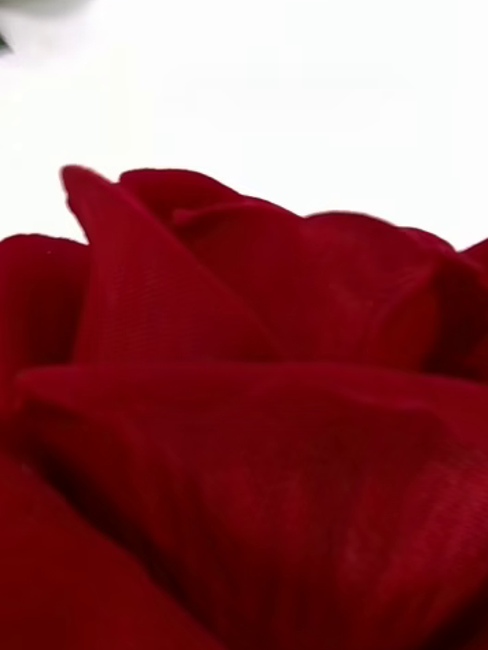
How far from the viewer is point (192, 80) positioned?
0.252m

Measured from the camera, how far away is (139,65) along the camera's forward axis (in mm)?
245

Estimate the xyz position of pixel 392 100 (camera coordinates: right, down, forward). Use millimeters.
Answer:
(74, -112, 280)

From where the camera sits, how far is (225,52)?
0.838ft

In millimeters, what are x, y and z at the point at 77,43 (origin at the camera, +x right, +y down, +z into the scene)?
(-73, -123, 237)

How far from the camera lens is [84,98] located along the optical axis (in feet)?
0.784

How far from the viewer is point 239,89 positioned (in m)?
0.258

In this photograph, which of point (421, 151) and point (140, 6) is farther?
point (421, 151)

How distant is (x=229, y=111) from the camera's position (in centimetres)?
25.7

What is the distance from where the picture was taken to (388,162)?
0.921 ft

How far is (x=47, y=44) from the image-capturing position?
23.4 cm

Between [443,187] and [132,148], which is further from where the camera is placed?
[443,187]

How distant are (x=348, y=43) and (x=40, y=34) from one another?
144 millimetres

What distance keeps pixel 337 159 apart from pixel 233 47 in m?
0.072

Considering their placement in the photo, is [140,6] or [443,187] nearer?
[140,6]

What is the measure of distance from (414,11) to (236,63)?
0.321 feet

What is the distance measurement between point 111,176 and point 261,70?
0.286 feet

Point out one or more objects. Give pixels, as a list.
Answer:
- red rose (261, 490)
